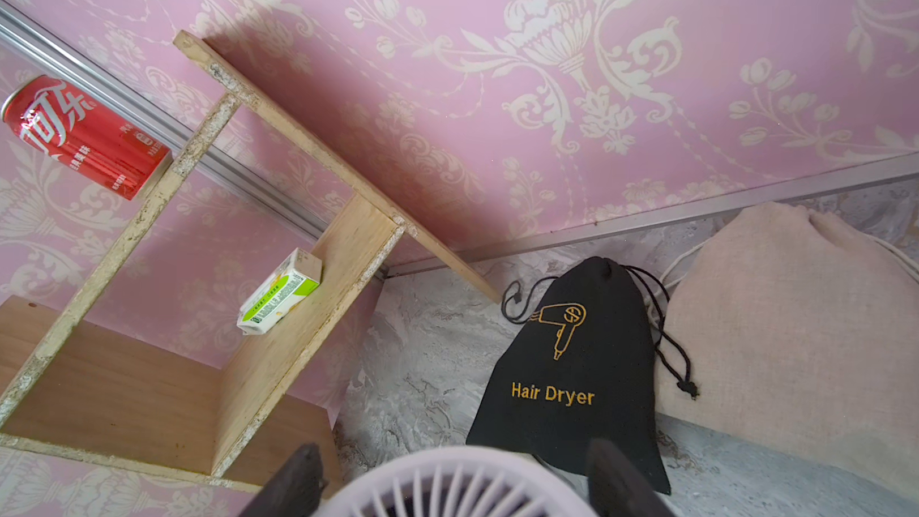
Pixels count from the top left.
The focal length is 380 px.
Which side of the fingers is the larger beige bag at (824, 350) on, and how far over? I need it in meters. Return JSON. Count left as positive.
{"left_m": -0.265}
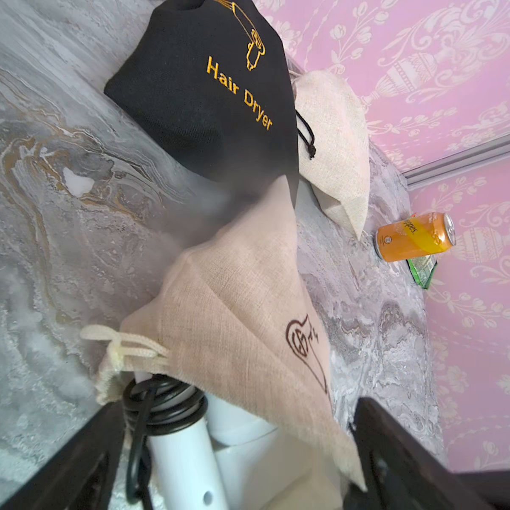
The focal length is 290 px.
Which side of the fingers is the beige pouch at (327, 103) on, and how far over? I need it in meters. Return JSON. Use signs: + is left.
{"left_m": -0.116}
